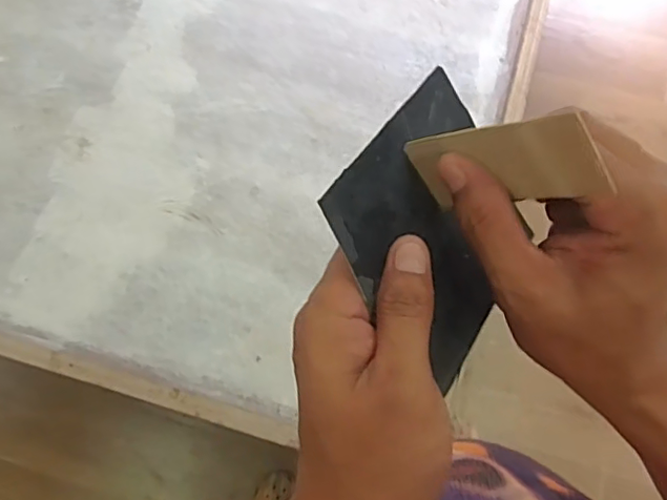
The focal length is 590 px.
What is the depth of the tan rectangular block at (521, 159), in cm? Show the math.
Edges: (425, 183), (598, 151)
Physical span ~ 7.2 cm
Apparent span = sqrt((598 - 425)**2 + (183 - 151)**2) = 176 px
Depth = focal length * physical span / apparent span = 590 * 7.2 / 176 = 24.1 cm
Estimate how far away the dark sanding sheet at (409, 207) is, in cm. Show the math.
Edges: (436, 67), (446, 394)
Physical span ~ 15.8 cm
Apparent span = sqrt((446 - 436)**2 + (394 - 67)**2) = 327 px
Depth = focal length * physical span / apparent span = 590 * 15.8 / 327 = 28.5 cm
